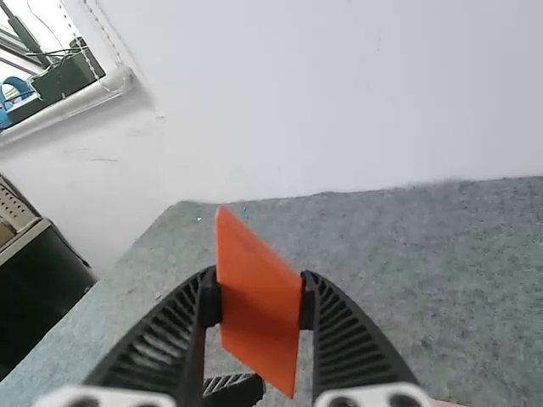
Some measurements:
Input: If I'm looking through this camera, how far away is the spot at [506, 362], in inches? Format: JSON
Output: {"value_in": 12.0}
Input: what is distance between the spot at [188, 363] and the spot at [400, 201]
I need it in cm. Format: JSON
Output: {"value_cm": 47.7}
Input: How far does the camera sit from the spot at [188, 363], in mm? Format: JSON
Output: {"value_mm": 85}
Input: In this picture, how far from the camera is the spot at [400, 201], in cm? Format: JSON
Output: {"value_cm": 51.9}
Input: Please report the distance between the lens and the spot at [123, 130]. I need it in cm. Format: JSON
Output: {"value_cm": 79.5}
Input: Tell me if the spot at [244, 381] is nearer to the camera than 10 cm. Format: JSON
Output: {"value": false}
